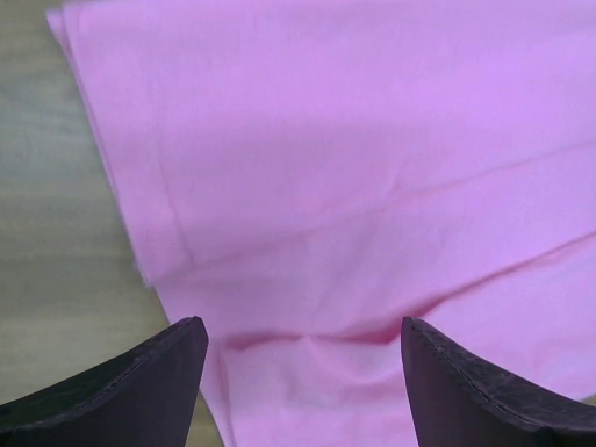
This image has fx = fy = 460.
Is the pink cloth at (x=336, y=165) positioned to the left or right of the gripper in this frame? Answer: right
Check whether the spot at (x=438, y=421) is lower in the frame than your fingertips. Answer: yes
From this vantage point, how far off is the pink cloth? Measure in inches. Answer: roughly 8.2 inches
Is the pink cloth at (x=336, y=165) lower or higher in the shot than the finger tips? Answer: higher
